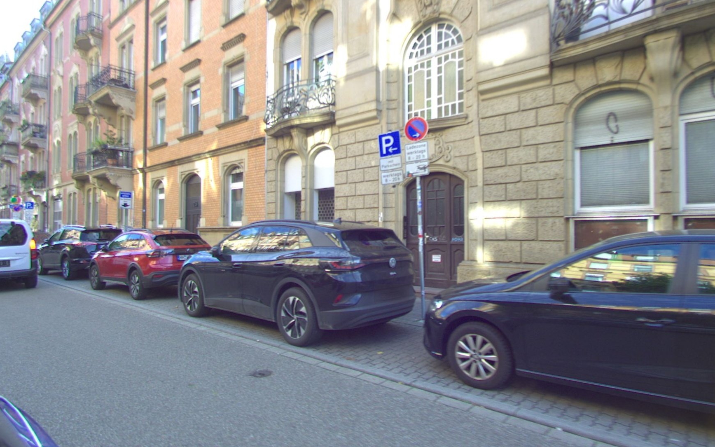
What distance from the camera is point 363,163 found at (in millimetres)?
9708

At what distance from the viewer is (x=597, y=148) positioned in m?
6.87

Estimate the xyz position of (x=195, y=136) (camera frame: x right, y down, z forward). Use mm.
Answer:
(-5967, -3105, 15106)

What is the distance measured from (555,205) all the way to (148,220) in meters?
16.4

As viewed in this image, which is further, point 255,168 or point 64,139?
point 64,139

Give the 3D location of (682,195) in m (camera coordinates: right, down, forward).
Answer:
(4.70, -0.40, 5.96)

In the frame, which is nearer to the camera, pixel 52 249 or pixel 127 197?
pixel 52 249

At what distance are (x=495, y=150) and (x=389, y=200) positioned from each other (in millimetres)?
2657

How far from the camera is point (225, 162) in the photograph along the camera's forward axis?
13.7 meters

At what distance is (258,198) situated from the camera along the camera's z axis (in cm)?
1252

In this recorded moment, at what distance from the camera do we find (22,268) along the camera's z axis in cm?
1061

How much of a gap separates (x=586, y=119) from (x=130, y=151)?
1830 centimetres

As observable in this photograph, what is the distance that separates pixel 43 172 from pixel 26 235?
80.7 ft

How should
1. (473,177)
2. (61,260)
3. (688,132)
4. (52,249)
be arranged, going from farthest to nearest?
(61,260), (52,249), (473,177), (688,132)

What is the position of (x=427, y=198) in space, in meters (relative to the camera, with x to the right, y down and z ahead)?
(1.54, -0.52, 9.03)

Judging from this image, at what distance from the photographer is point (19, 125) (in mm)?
35707

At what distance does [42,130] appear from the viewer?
29.4 metres

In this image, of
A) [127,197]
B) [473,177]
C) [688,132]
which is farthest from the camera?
[127,197]

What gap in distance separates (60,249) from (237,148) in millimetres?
6207

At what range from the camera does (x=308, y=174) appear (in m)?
11.1

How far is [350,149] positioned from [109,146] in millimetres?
16380

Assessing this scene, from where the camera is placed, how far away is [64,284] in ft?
39.6

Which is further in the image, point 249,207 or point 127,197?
point 127,197
